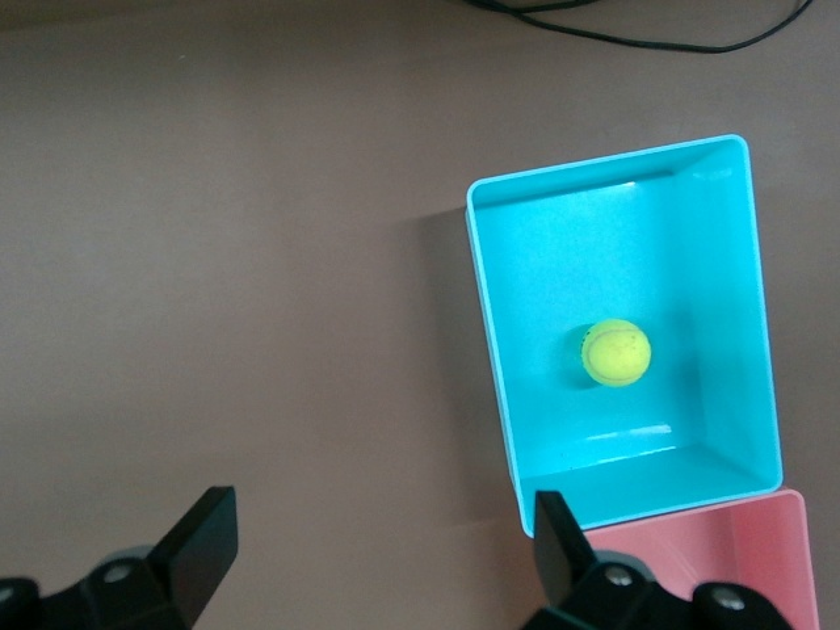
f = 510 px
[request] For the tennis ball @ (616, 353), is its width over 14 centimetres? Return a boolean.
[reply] false
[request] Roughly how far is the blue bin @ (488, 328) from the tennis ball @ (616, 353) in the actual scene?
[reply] A straight line from the blue bin @ (488, 328) to the tennis ball @ (616, 353) would be 12.8 centimetres long.
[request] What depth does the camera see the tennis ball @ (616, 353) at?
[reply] The distance from the camera to the tennis ball @ (616, 353) is 47.5 centimetres.
